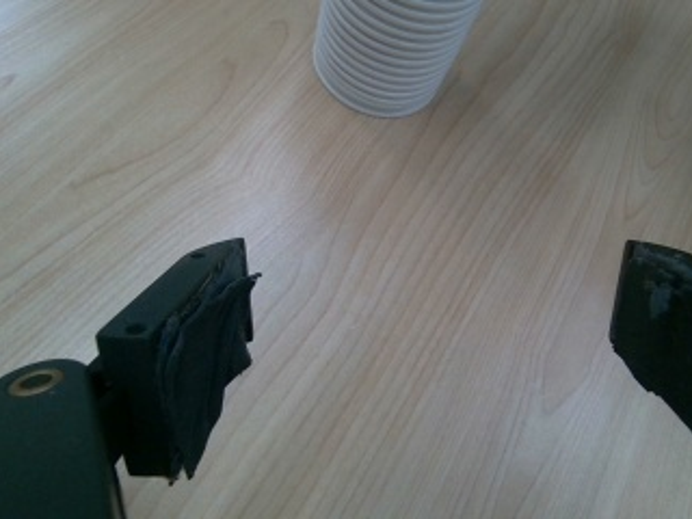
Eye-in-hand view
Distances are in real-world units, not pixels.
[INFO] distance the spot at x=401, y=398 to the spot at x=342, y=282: 5.7 centimeters
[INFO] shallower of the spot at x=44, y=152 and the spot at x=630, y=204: the spot at x=44, y=152
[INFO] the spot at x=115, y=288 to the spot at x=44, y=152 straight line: 7.0 centimeters
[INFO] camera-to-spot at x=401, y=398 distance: 19.7 centimeters
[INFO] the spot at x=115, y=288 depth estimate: 19.4 centimeters
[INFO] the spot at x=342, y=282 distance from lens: 21.2 centimeters
